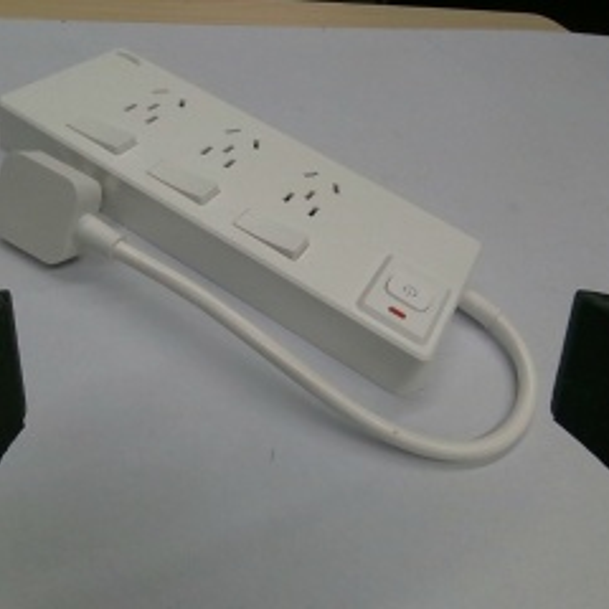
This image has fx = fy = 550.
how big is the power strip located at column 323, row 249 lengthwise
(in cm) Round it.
Around 21 cm long.
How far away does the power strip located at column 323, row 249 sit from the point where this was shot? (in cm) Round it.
That's 22 cm.
